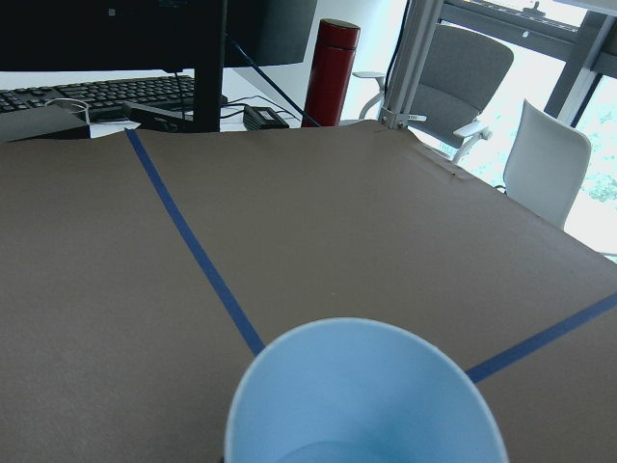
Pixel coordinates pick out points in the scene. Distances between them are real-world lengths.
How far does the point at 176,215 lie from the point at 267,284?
113 millimetres

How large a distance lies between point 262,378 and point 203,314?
0.453 feet

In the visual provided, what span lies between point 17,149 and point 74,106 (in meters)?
0.255

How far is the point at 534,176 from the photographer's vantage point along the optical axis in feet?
4.539

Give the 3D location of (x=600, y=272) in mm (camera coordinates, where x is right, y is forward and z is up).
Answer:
(298, 453, -43)

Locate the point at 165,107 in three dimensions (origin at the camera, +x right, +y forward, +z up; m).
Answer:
(-0.266, 0.824, 0.227)

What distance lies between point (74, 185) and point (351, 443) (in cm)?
33.2

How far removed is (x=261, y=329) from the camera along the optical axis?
300 millimetres

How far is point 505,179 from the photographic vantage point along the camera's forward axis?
156.1cm

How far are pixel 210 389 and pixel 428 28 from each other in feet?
1.792

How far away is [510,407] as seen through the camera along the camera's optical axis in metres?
0.286

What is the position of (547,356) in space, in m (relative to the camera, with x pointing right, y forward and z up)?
(0.179, 0.333, -0.095)

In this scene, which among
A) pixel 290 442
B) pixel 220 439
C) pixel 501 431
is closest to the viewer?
pixel 290 442

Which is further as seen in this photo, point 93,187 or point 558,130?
point 558,130

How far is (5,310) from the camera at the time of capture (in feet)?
0.898

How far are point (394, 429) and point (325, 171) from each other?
0.366 m

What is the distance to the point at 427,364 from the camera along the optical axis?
18.4 centimetres

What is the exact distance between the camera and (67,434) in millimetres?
219

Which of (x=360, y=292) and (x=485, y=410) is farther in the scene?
(x=360, y=292)

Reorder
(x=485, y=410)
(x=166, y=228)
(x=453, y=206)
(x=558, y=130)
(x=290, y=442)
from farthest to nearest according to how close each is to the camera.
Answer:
(x=558, y=130) → (x=453, y=206) → (x=166, y=228) → (x=290, y=442) → (x=485, y=410)

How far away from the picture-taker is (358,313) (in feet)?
1.091

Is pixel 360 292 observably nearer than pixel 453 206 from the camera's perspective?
Yes

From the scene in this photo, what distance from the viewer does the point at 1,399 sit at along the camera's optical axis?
22.7 centimetres
